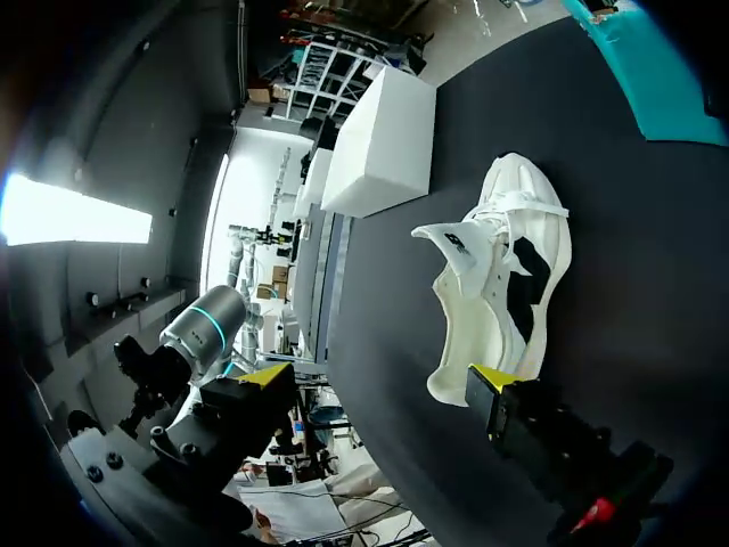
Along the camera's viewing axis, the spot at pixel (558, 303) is 0.21 m out.
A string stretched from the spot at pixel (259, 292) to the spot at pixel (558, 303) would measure 4.34 m.
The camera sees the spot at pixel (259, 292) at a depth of 3.84 m.
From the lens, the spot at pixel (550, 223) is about 0.19 m away.
